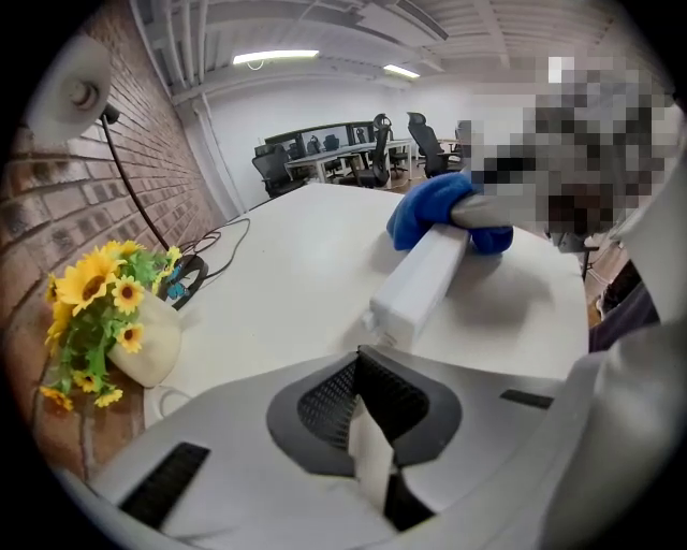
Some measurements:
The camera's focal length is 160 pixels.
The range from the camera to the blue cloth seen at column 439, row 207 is 12.2 cm.
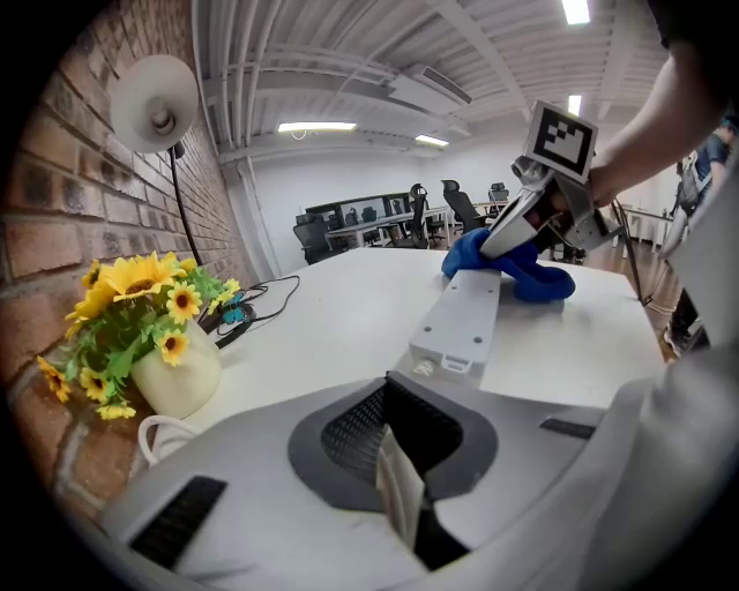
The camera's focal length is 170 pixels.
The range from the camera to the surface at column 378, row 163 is 393.8 cm.
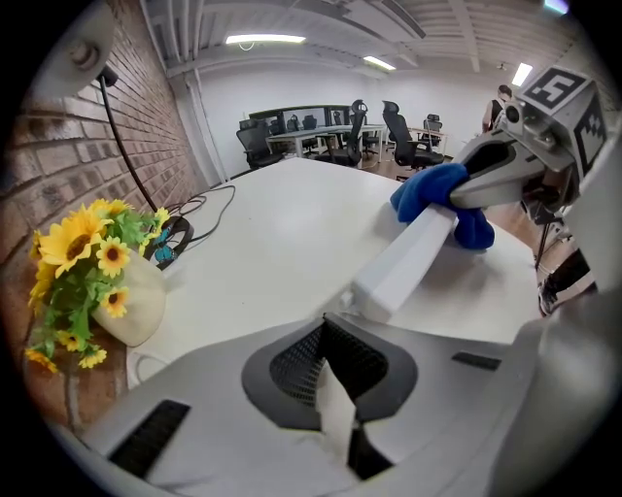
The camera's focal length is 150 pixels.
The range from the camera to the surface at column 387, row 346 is 6.0 cm.
